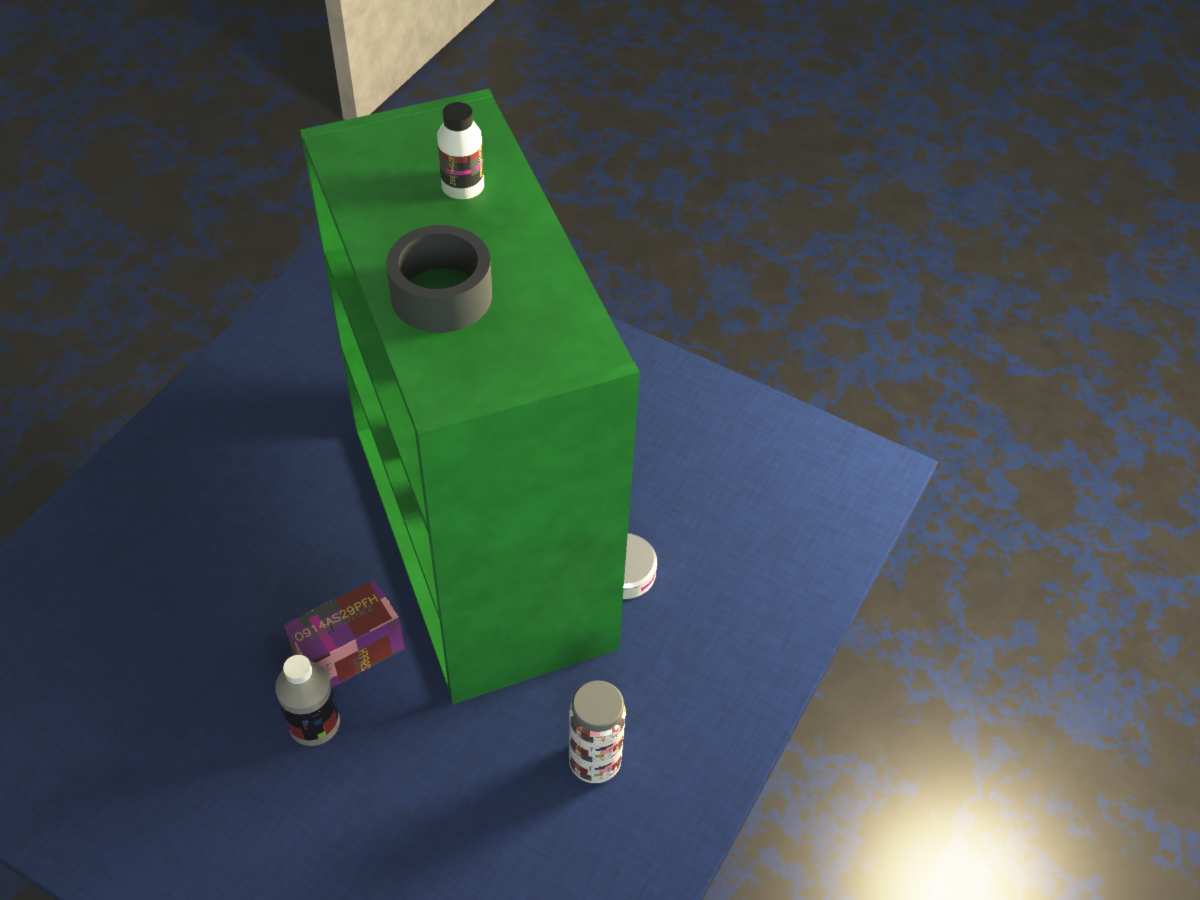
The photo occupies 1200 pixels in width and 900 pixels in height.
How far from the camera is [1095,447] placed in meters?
2.78

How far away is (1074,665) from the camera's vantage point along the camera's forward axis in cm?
247.0

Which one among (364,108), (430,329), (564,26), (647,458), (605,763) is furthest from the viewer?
(564,26)

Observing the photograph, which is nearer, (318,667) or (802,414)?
(318,667)

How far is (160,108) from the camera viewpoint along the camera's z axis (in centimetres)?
336.0

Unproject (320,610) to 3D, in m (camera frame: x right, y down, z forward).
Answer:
(-0.338, 0.194, 1.644)

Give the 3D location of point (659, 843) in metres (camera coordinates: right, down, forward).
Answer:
(0.068, 0.451, 1.559)

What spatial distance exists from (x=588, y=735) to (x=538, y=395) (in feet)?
1.42

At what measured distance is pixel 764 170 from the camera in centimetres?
327.7

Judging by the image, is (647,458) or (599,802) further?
(647,458)

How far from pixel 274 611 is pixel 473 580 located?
0.39 metres

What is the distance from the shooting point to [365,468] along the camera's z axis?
73.80 inches

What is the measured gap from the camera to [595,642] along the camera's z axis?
1674 millimetres

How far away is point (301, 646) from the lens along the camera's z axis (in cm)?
161.4

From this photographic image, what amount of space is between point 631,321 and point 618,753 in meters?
1.53

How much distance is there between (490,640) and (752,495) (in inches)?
18.50

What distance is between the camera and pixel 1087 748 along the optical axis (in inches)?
93.31

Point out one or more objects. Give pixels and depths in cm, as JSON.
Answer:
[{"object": "bottle", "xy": [307, 701], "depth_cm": 154.4}, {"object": "box", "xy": [348, 633], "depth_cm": 162.6}]
